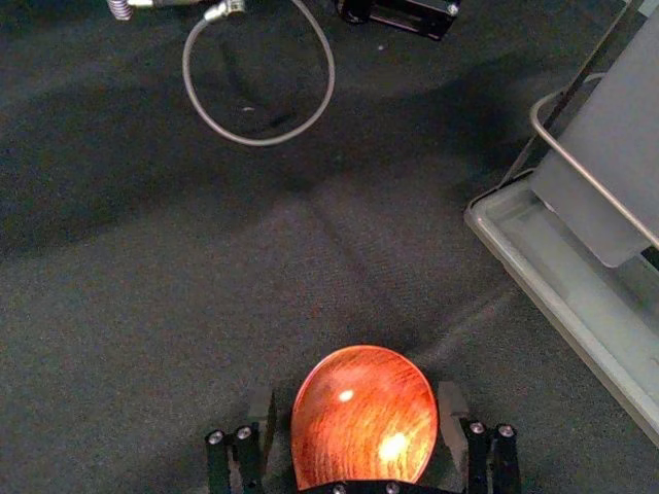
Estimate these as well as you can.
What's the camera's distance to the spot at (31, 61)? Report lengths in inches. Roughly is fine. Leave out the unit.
12
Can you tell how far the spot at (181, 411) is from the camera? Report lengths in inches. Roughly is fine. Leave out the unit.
8
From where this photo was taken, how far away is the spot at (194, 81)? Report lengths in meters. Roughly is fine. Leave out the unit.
0.29
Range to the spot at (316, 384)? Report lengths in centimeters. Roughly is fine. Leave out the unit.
18
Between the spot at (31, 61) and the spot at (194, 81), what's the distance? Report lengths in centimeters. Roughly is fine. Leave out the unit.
12
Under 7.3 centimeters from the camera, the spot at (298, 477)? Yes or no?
No.
